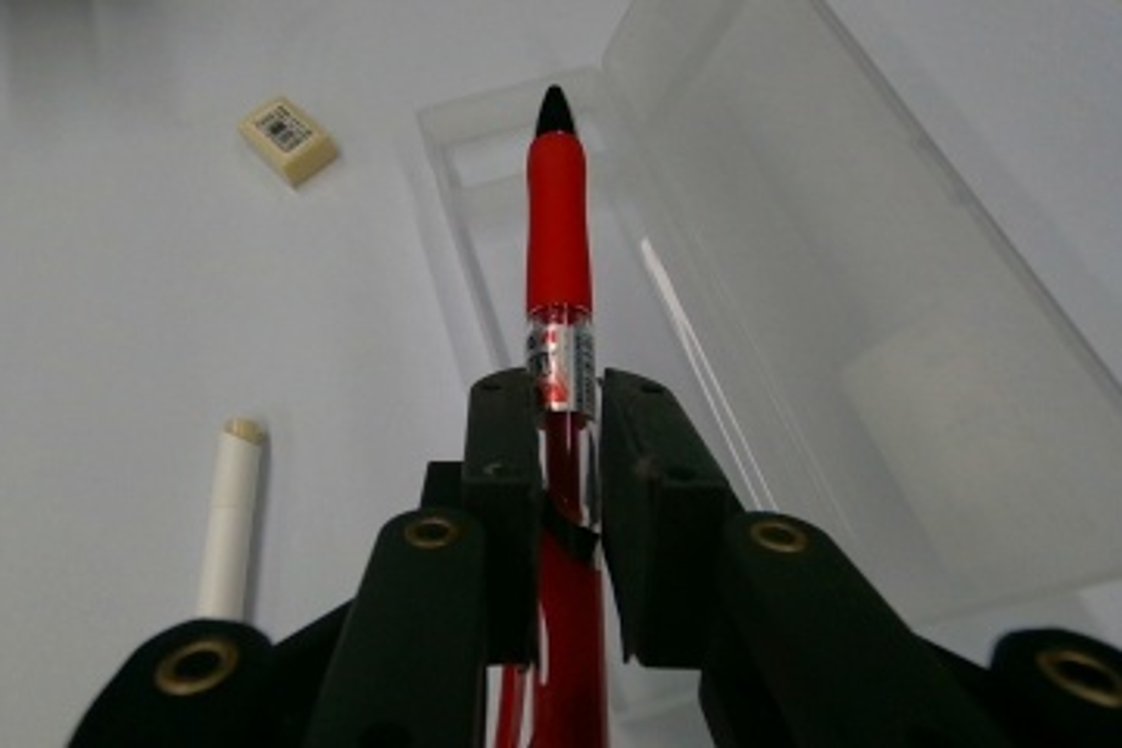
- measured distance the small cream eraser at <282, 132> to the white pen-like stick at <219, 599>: 7 inches.
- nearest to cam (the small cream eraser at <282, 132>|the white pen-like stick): The white pen-like stick.
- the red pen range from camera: 3 inches.
